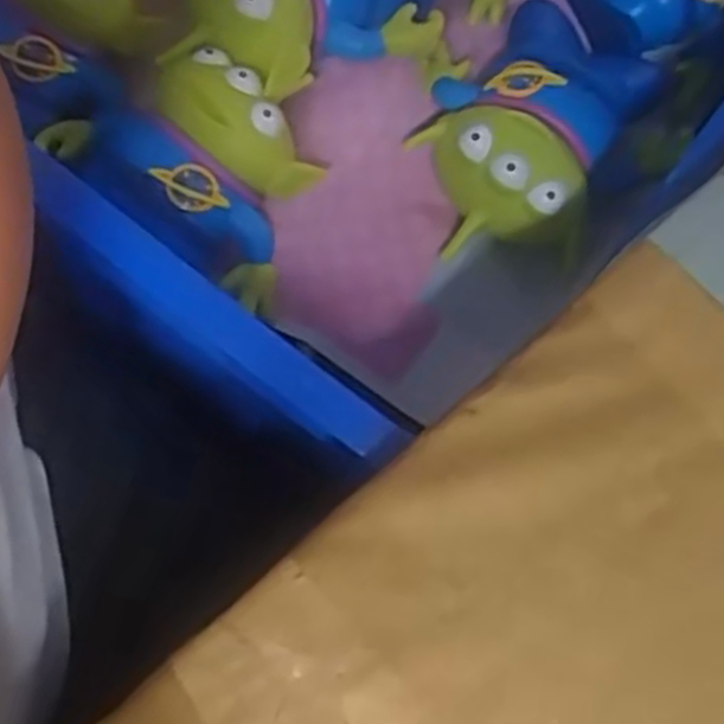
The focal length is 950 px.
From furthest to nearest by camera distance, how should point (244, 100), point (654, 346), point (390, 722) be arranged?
point (244, 100) → point (654, 346) → point (390, 722)

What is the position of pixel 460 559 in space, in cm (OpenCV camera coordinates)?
(3.2, 6.5, 31.5)

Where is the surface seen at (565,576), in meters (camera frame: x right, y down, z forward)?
(0.067, 0.071, 0.318)

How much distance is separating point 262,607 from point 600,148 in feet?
1.133

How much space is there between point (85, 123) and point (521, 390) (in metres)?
0.312

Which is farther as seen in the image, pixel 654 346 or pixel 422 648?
pixel 654 346

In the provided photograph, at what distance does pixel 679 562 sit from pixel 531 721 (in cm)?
7.3

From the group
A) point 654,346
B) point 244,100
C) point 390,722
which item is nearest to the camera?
point 390,722

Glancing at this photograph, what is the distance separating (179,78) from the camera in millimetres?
497

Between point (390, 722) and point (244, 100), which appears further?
point (244, 100)

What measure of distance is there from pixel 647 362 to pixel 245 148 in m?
0.241

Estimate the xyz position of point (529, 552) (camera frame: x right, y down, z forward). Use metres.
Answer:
(0.055, 0.063, 0.318)

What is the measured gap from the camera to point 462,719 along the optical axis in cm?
30.0

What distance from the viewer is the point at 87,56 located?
1.683ft

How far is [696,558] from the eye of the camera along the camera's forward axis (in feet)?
1.062

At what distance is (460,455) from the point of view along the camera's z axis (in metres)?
0.327

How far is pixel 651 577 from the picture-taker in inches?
12.64

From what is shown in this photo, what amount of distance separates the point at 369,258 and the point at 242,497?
0.165 metres

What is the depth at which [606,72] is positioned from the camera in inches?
21.66

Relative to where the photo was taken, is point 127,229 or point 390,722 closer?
point 390,722

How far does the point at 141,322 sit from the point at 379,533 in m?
0.139

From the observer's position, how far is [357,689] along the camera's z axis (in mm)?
301

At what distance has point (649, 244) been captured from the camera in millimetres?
363
